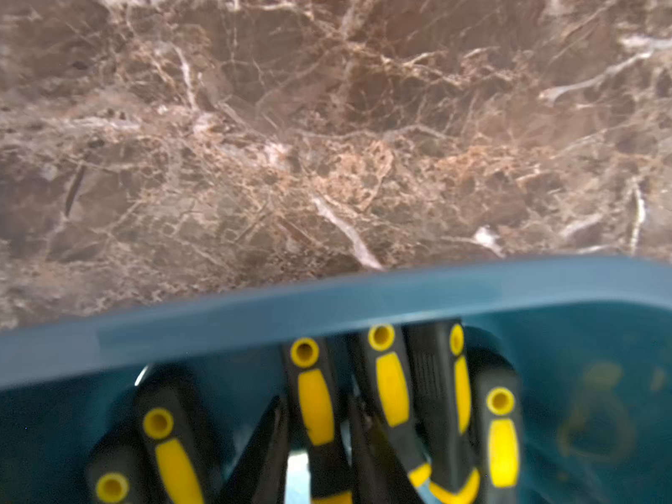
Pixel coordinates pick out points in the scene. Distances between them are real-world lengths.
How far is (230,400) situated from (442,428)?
0.07 meters

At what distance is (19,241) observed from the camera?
0.282 feet

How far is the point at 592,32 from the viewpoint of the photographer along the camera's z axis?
0.366 feet

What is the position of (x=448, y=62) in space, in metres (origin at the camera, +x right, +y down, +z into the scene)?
(0.040, -0.064, 0.104)

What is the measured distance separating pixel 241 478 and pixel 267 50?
0.380 ft

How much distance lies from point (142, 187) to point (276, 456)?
8.7cm

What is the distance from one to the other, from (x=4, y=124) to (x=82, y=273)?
0.167 ft

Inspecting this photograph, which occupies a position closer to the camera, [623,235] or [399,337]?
[399,337]

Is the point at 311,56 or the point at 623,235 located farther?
the point at 623,235

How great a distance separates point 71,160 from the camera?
87 millimetres

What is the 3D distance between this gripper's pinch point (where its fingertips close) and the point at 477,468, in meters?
0.05

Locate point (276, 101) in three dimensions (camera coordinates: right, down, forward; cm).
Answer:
(-2.1, -4.9, 9.6)

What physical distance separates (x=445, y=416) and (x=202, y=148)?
11.2cm

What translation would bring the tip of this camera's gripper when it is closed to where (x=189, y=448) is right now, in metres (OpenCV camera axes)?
(-0.038, 0.004, -0.014)

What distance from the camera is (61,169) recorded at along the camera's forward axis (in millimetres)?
87

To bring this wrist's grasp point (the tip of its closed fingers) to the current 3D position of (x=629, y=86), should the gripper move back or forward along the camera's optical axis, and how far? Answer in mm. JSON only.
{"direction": "forward", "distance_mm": 19}

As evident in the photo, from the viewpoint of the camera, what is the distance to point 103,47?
3.43 inches

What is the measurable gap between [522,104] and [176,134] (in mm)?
124

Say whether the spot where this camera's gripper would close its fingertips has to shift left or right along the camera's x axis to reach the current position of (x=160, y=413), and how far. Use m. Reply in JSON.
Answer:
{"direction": "left", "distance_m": 0.046}

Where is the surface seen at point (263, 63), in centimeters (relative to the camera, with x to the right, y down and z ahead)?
(-2.5, -6.0, 9.5)

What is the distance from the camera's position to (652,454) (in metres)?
0.07

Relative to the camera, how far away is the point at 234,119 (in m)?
0.09

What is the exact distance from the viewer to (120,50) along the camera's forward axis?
88 mm

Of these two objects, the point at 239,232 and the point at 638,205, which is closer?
the point at 239,232

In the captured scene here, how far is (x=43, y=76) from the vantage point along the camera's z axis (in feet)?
0.28
